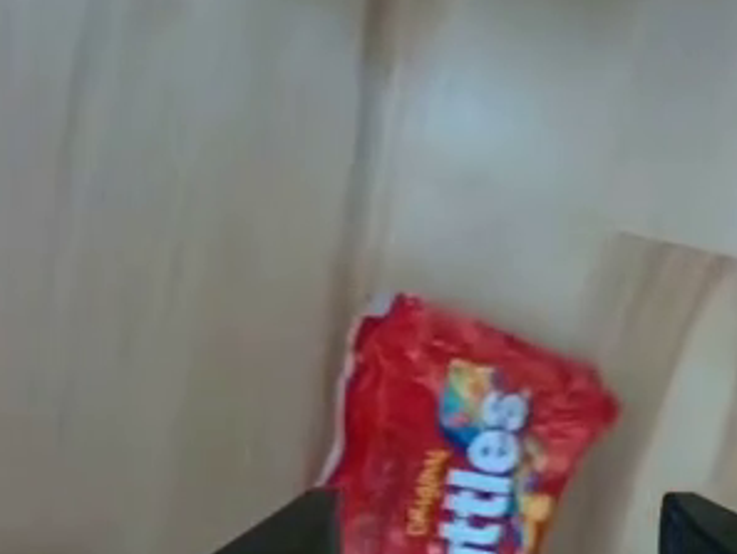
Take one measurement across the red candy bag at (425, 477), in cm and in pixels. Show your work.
Physical span ≈ 5.0 cm
Edge pixels: (330, 454), (552, 509)
Span in the image = sqrt((552 - 330)^2 + (509 - 454)^2) = 229 px
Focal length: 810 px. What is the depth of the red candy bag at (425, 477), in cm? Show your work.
Distance from the camera = focal length * physical span / span in the image = 810 * 5.0 / 229 = 17.7 cm
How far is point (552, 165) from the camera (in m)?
0.178
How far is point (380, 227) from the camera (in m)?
0.174
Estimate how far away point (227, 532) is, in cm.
18.3
